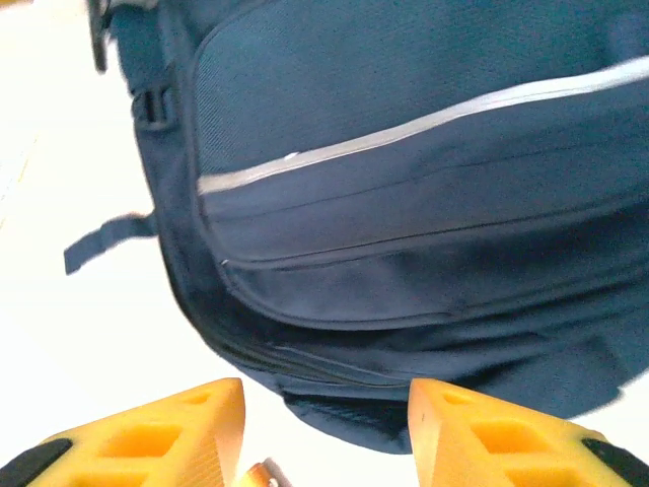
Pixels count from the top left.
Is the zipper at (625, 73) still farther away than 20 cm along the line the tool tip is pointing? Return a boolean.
False
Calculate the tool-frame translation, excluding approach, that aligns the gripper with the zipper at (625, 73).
115 mm to the right; 67 mm up
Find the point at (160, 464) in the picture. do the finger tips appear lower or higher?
Higher
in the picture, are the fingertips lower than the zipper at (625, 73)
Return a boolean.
True
